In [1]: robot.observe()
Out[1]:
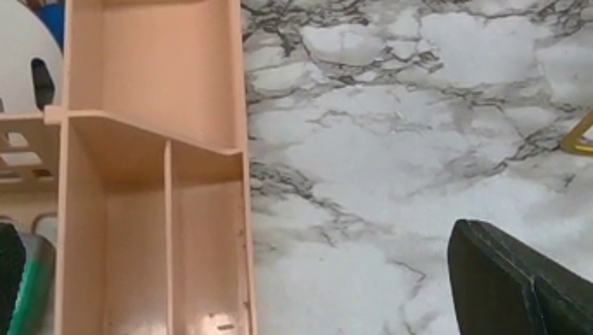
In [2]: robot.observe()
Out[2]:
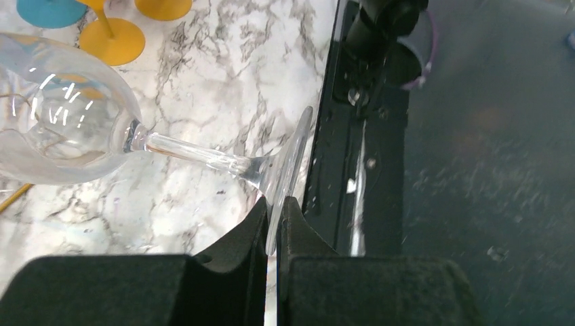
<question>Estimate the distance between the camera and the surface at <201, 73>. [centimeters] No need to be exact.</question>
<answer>38</answer>
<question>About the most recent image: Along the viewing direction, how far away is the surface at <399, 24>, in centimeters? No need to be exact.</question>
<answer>34</answer>
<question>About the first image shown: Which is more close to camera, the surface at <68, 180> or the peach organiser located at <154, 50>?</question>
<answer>surface at <68, 180></answer>
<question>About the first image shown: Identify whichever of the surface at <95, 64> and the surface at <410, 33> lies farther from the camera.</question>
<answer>surface at <410, 33></answer>
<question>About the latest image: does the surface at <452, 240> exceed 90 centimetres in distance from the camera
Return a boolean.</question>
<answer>False</answer>
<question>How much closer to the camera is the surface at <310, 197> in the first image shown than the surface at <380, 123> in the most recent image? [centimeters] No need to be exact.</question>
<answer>6</answer>
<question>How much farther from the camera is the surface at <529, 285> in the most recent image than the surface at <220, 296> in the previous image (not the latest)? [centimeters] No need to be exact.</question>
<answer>6</answer>
